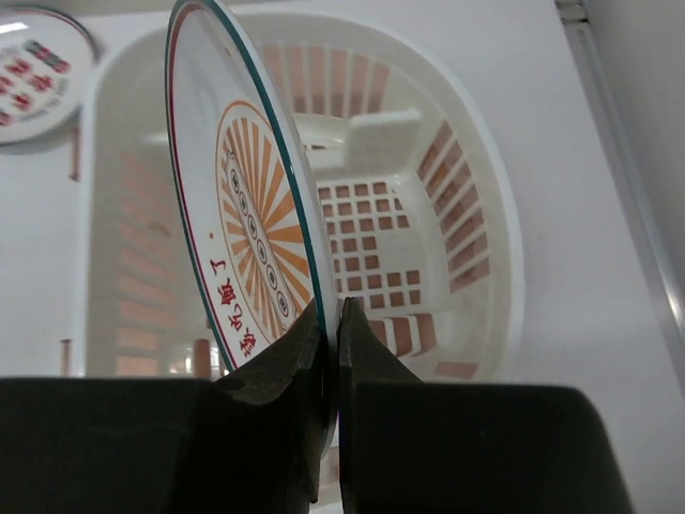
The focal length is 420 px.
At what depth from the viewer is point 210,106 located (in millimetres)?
195

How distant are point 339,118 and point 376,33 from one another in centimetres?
13.0

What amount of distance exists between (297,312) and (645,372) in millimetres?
452

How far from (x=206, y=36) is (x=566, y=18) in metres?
0.619

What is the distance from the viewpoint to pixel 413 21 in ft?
1.862

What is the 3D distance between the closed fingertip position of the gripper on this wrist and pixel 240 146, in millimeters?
90

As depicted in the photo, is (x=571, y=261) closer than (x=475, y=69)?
Yes

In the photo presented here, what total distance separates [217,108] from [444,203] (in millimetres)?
286

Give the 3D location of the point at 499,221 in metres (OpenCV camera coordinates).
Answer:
(0.115, -0.026, 0.329)

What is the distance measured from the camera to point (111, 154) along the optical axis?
1.124ft

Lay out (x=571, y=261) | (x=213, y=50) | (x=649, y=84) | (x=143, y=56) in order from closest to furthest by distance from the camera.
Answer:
(x=213, y=50), (x=143, y=56), (x=571, y=261), (x=649, y=84)

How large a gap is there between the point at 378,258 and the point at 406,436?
0.436 m

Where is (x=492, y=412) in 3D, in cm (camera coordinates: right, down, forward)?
(1.1, 1.2, 3.2)

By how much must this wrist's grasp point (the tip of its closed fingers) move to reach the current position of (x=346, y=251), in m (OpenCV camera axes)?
(0.000, -0.022, 0.317)

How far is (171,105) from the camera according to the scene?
8.48 inches

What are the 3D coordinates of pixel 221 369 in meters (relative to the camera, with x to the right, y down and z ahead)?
(-0.124, 0.110, 0.396)

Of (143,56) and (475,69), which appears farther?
(475,69)

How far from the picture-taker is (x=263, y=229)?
0.632 feet

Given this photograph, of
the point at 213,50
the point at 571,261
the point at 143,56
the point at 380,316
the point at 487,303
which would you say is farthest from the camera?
the point at 571,261

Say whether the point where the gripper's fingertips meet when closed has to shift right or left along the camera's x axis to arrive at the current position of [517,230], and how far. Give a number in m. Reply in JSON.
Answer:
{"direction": "right", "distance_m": 0.131}

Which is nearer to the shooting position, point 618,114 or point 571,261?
point 571,261

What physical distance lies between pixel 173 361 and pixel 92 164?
0.613ft

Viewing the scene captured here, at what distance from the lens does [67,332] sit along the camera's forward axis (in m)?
0.442

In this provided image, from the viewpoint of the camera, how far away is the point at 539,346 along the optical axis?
457 millimetres

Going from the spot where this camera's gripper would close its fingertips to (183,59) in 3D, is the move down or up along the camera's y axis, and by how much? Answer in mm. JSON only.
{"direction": "up", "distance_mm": 107}

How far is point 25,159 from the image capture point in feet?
1.615

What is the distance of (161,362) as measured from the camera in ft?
1.244
